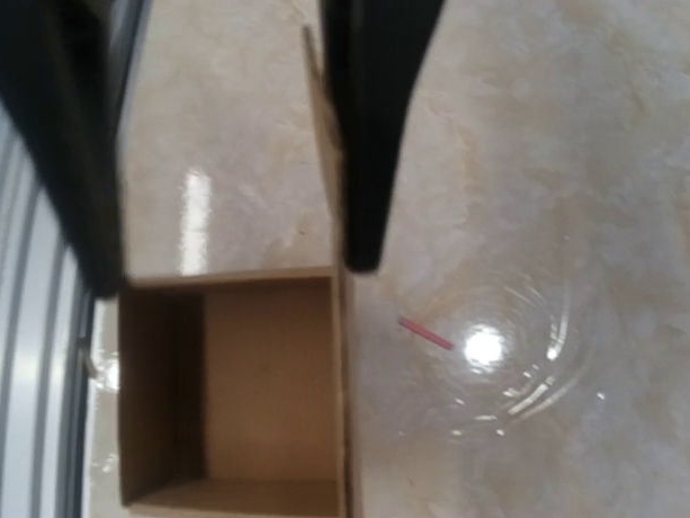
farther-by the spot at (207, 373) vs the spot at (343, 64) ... 184 millimeters.
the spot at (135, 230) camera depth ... 365 millimeters.
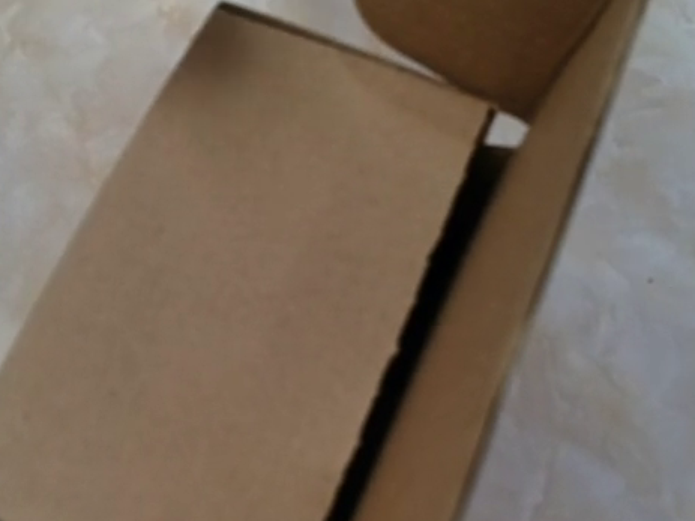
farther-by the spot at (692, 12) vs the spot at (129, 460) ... 193 millimeters.
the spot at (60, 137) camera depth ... 248 millimeters.
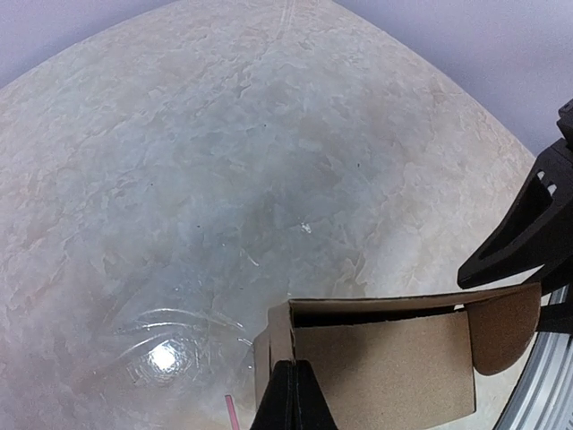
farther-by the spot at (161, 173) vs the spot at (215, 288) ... 38 millimeters.
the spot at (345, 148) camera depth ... 325 millimeters.
